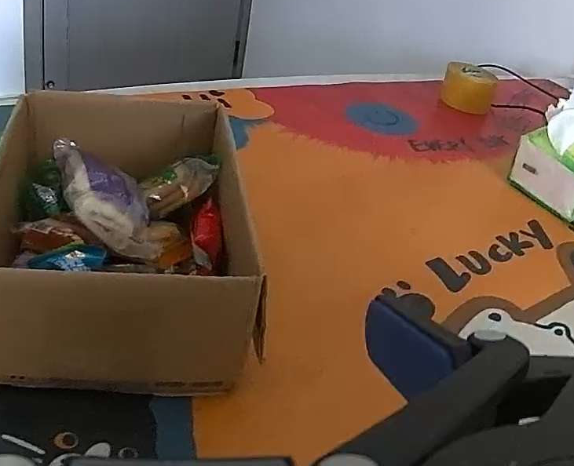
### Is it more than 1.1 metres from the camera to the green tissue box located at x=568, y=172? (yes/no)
no

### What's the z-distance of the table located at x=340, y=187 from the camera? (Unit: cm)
It's 57.8 centimetres away.

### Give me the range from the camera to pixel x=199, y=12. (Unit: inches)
83.7 inches from the camera.

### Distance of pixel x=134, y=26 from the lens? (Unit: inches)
Somewhere near 79.8 inches.

